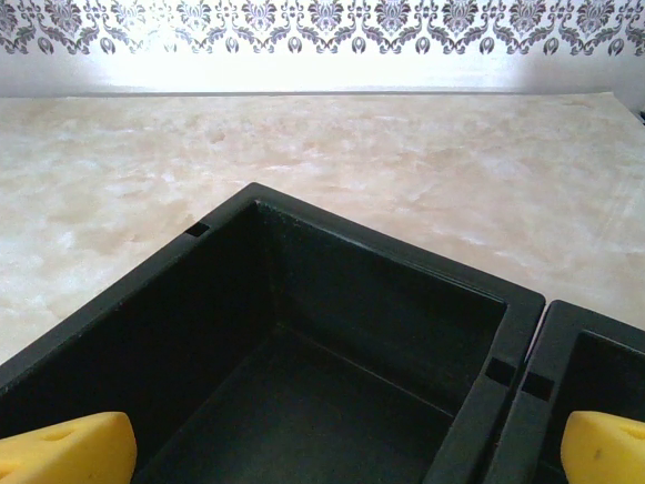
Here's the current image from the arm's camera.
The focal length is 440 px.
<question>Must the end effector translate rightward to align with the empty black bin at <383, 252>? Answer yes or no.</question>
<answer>Yes</answer>
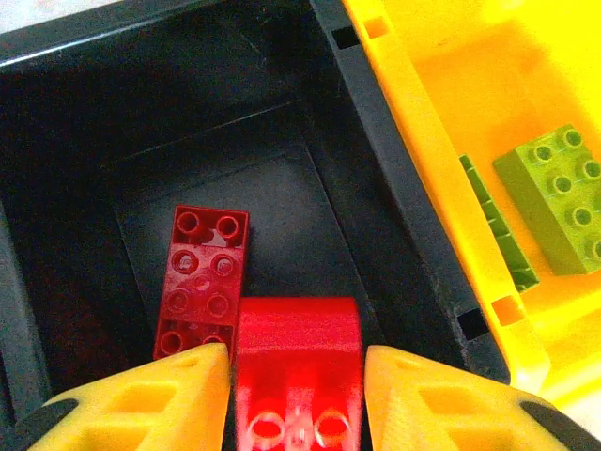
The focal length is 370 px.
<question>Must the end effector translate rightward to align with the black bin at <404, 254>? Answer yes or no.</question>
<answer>Yes</answer>
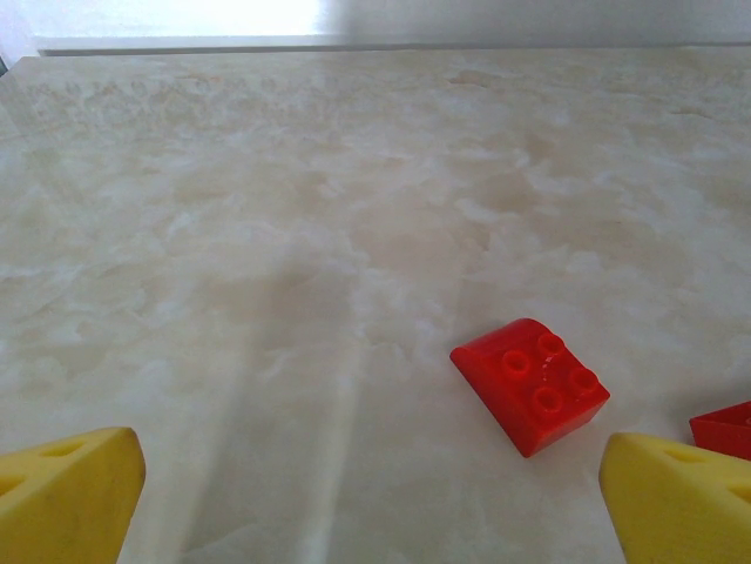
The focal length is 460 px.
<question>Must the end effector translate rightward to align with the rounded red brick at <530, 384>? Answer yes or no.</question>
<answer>Yes</answer>
